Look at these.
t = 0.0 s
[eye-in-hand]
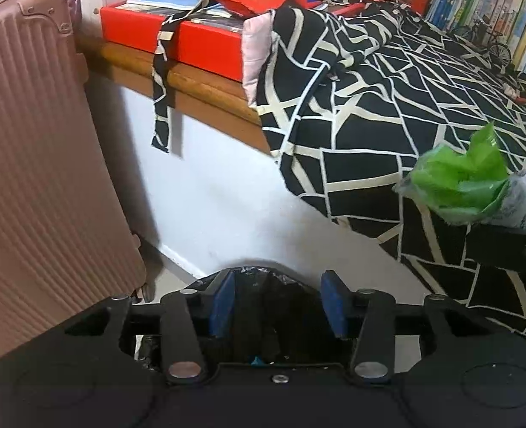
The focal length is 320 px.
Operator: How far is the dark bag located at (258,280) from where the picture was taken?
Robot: Approx. 0.490 m.
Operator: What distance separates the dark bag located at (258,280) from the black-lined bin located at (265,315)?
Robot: Approx. 0.086 m.
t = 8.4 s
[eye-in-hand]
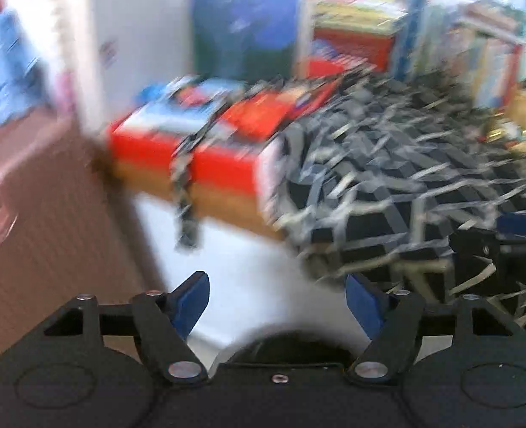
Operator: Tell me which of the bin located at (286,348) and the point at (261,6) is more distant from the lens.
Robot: The bin located at (286,348).
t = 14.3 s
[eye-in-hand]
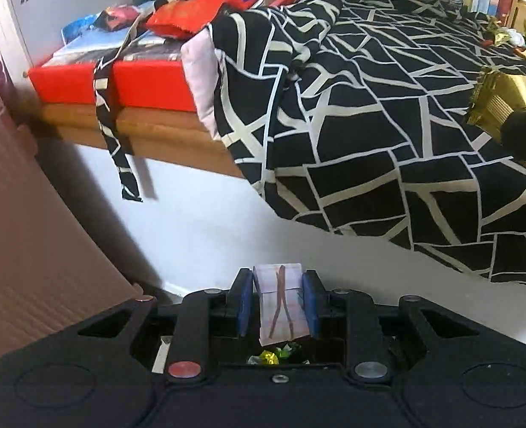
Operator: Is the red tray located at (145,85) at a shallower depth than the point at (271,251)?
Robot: Yep.
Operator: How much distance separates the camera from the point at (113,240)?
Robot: Approx. 0.646 m.
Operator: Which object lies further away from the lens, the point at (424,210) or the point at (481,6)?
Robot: The point at (481,6).
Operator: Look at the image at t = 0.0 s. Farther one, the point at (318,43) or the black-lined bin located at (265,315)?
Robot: The black-lined bin located at (265,315).
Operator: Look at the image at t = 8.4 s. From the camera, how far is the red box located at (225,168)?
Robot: Approx. 0.405 m.
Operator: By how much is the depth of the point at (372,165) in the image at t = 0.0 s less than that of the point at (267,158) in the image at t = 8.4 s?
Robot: 0.084 m.
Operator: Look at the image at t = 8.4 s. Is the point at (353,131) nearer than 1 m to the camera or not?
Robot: Yep.
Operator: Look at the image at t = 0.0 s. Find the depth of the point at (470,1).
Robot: Approx. 0.502 m.
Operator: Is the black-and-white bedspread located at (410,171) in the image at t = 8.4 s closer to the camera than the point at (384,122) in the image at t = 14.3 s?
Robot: Nope.
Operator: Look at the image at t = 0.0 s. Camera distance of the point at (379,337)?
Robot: Approx. 0.070 m.
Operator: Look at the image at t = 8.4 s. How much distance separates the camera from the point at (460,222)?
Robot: Approx. 0.378 m.
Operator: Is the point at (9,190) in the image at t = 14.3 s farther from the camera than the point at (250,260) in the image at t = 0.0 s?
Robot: Nope.
